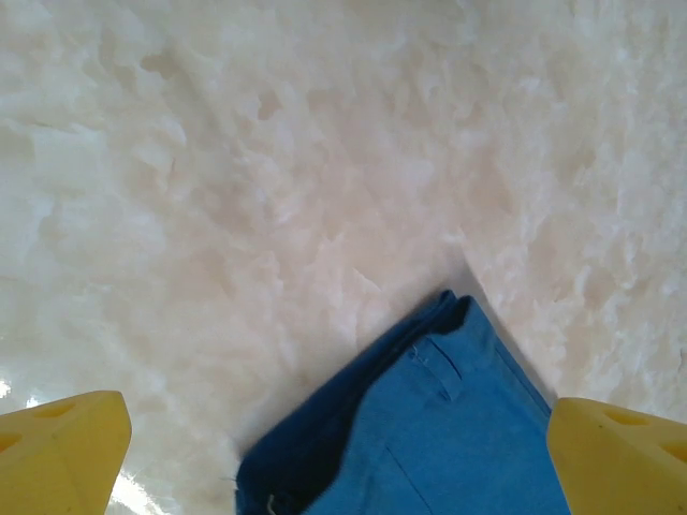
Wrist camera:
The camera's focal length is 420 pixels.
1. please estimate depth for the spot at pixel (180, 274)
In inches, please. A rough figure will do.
8
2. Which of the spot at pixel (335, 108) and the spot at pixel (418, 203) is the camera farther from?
spot at pixel (418, 203)
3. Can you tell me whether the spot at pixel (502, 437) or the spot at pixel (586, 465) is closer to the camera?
spot at pixel (586, 465)
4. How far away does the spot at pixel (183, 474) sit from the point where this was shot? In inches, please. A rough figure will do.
9
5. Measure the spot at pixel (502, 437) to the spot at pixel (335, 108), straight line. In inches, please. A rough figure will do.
10
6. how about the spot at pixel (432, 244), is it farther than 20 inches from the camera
No
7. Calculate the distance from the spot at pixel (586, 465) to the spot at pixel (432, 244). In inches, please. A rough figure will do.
7
